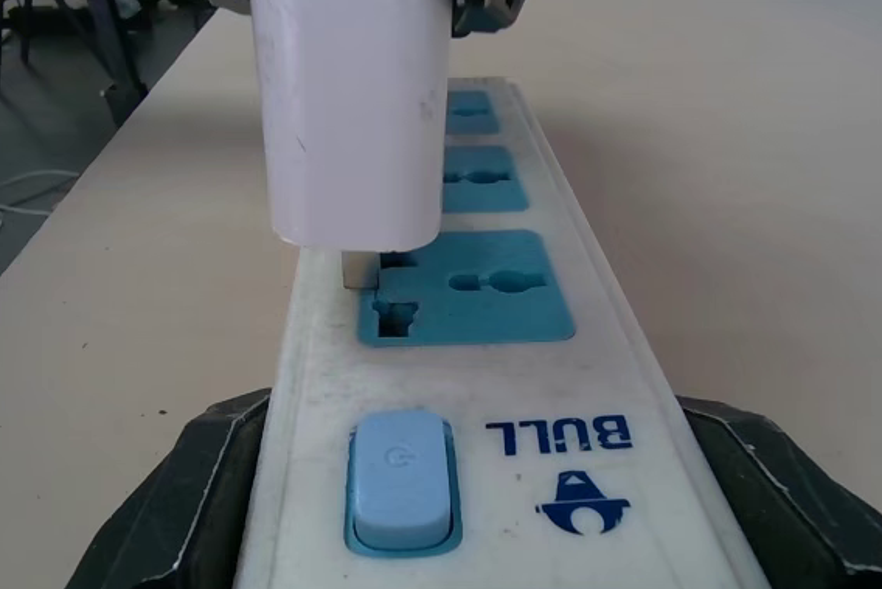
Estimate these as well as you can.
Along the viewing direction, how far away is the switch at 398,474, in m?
0.069
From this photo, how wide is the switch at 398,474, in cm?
1.1
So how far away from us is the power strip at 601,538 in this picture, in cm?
6.6
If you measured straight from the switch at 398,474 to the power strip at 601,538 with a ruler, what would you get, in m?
0.023
